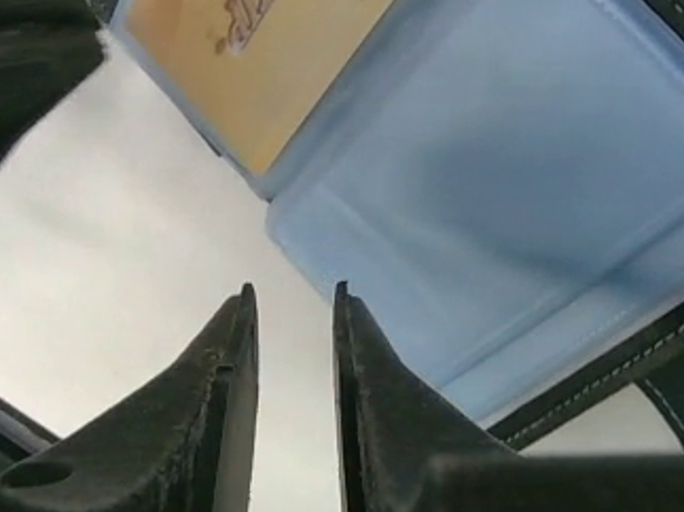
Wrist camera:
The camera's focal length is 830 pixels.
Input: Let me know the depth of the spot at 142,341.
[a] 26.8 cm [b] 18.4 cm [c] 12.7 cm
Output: a
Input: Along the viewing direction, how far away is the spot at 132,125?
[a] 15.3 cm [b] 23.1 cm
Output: b
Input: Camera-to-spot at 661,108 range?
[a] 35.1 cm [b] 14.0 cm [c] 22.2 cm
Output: b
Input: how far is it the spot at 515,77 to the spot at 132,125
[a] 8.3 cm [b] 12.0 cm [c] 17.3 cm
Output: b
